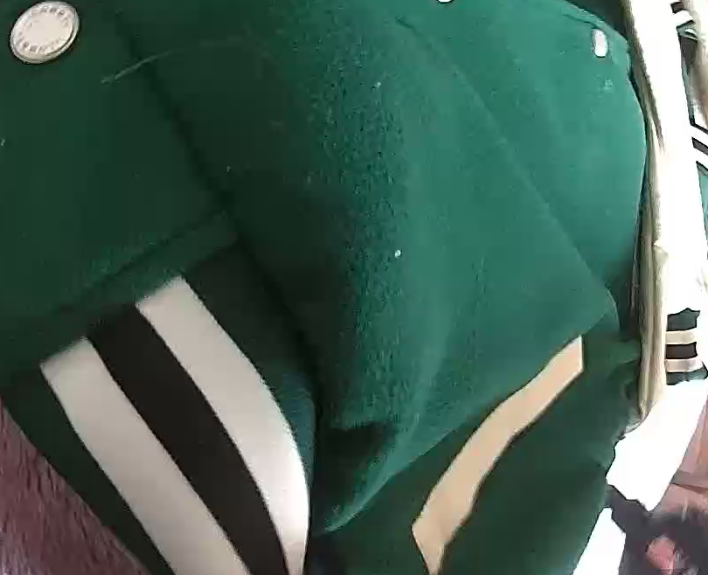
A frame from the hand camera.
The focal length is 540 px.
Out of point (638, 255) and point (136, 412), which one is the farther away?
point (638, 255)

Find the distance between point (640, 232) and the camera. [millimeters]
around 416 mm

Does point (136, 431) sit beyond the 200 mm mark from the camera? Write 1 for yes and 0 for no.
0

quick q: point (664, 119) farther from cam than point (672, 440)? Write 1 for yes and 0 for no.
0

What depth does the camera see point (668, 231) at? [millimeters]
around 411 mm

